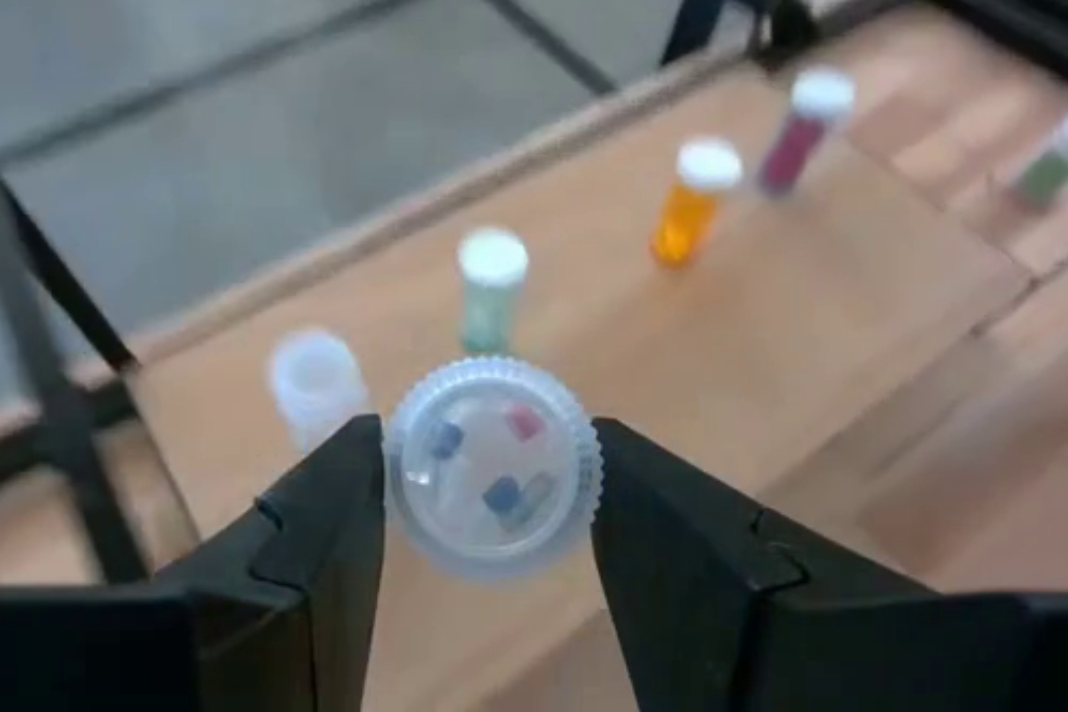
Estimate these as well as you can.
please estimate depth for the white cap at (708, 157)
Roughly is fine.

0.30 m

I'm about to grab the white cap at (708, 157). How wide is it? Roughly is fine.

0.03 m

